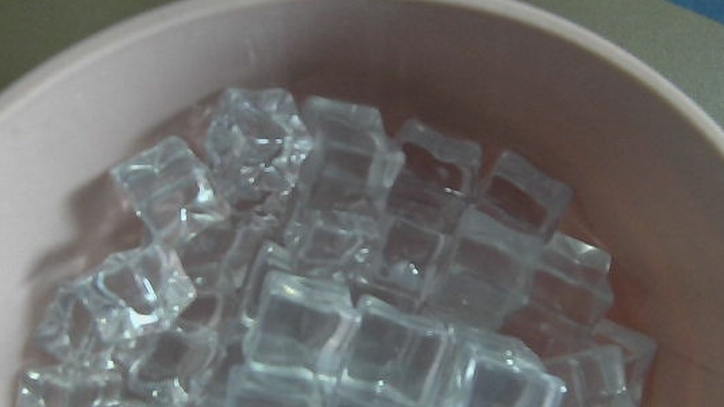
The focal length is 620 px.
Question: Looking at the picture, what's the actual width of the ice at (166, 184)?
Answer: 2.0 centimeters

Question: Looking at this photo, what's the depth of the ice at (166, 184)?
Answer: 15.0 centimeters

